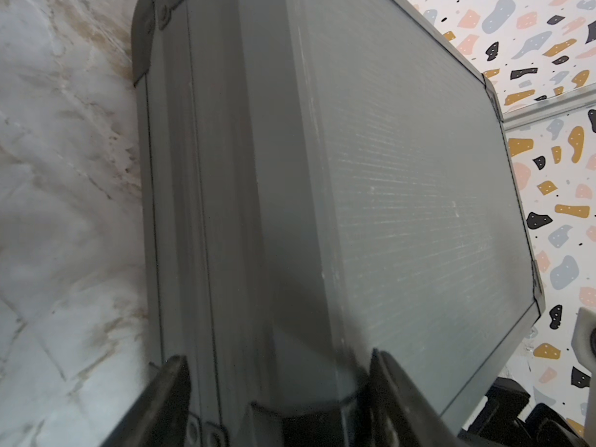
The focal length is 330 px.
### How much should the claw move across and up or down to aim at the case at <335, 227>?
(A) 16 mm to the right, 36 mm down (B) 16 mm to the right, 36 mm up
B

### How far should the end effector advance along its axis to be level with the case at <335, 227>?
16 mm.

